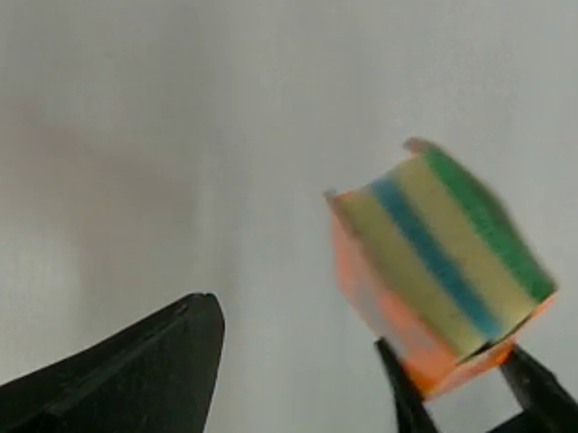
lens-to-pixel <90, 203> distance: 39.4cm
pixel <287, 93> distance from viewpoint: 46.0cm
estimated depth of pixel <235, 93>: 43.8cm
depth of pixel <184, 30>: 41.4cm
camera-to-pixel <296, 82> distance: 46.4cm
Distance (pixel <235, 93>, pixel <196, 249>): 9.4cm
